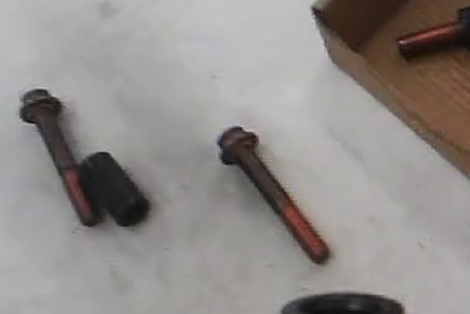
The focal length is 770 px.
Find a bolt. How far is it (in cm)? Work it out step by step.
Position in the image: (236, 143)
Endpoints: (225, 132), (328, 248)
Size in the image = sqrt((328 - 225)^2 + (248 - 132)^2) = 155 px
True size: about 7.3 cm
Depth = focal length * true size / size in the image = 770 * 7.3 / 155 = 36.3 cm
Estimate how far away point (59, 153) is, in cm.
37.7
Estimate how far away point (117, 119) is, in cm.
39.1
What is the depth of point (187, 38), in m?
0.401
